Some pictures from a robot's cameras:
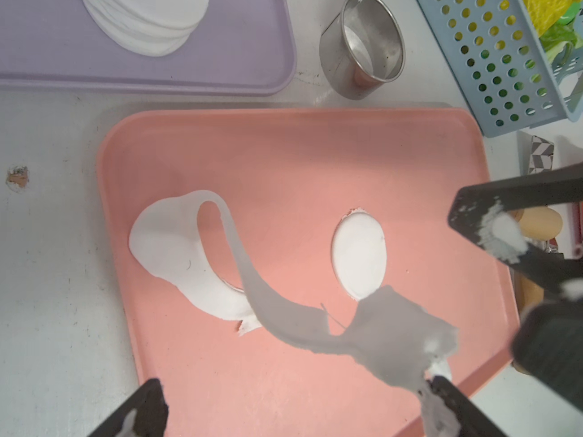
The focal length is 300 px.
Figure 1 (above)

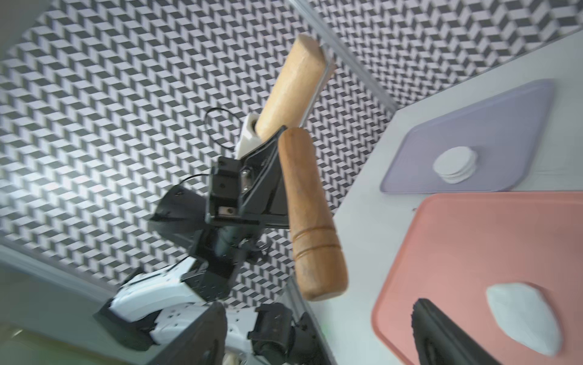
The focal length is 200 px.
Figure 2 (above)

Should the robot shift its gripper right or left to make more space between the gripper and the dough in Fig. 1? Right.
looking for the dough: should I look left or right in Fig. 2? Right.
